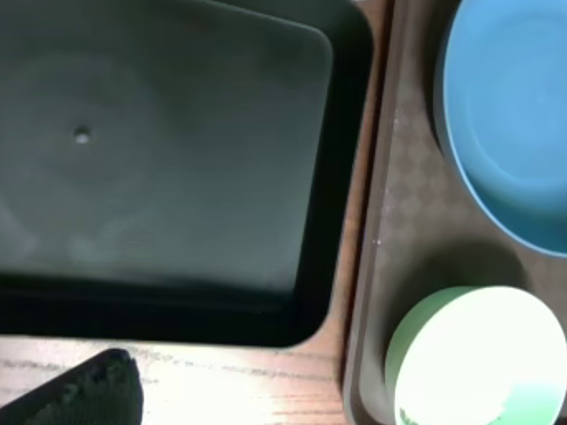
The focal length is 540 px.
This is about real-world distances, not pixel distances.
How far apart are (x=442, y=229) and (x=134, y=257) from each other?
0.603 ft

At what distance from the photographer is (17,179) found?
0.29 meters

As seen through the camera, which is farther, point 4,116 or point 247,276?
point 247,276

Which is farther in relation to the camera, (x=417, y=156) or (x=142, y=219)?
(x=417, y=156)

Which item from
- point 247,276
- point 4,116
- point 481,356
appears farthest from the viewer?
point 481,356

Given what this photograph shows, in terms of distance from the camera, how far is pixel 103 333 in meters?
0.28

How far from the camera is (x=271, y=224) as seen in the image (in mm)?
315

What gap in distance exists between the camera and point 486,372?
342 mm

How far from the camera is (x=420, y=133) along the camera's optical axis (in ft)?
1.07

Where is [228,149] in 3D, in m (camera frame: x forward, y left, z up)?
(0.305, 0.029, 0.035)

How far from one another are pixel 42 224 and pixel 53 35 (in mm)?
94

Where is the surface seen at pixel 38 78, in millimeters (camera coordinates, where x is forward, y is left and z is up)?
(283, 118, 67)

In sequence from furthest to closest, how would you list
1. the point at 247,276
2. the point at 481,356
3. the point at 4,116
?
the point at 481,356 > the point at 247,276 > the point at 4,116

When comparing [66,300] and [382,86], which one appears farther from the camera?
[382,86]

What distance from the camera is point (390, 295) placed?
1.101 feet

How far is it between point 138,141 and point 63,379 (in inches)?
8.70

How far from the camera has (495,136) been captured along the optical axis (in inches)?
13.18

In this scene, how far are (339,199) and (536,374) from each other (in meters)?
0.18

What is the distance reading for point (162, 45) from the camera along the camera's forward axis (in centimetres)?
29.2

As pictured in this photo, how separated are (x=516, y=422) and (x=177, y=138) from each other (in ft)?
0.91

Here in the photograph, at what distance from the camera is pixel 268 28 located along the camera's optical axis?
302 mm

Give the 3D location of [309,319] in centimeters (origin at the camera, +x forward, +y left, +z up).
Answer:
(29.8, -1.6, -5.8)

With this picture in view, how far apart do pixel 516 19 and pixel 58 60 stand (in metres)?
0.27
